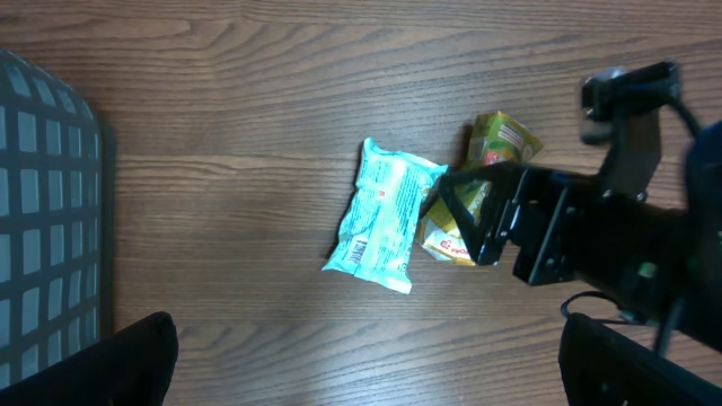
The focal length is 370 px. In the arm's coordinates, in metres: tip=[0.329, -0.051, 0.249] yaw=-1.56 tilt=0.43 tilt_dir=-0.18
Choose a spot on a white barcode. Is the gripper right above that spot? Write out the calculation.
White barcode: pixel (359, 247)
Where the gripper would land: (337, 232)
Offset right in the picture ≈ 0.019 m
Offset up in the picture ≈ -0.012 m
Picture right, in the arm's axes = (cos(yaw), sin(yaw)) = (cos(-1.56), sin(-1.56)) = (0.011, -1.000)
Picture up, in the arm's axes = (-sin(yaw), cos(yaw)) = (1.000, 0.011)
Move = offset right × picture right + offset up × picture up = 0.019 × (0.011, -1.000) + (-0.012) × (1.000, 0.011) = (-0.012, -0.019) m
Target = tip + move = (0.329, -0.051) + (-0.012, -0.019) = (0.317, -0.070) m
Length of the move = √((-0.012)² + (-0.019)²) = 0.022 m
Lined up (within 0.02 m)? 0.022 ≥ 0.02, so no
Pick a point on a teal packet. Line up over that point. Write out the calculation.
Teal packet: pixel (397, 178)
Where the gripper would land: (337, 232)
Offset right in the picture ≈ 0.052 m
Offset up in the picture ≈ 0.049 m
Picture right, in the arm's axes = (cos(yaw), sin(yaw)) = (cos(-1.56), sin(-1.56)) = (0.011, -1.000)
Picture up, in the arm's axes = (-sin(yaw), cos(yaw)) = (1.000, 0.011)
Move = offset right × picture right + offset up × picture up = 0.052 × (0.011, -1.000) + 0.049 × (1.000, 0.011) = (0.050, -0.051) m
Target = tip + move = (0.329, -0.051) + (0.050, -0.051) = (0.379, -0.102) m
Length of the move = √(0.050² + (-0.051)²) = 0.071 m
Lined up before the move (within 0.02 m)? 0.071 ≥ 0.02, so no
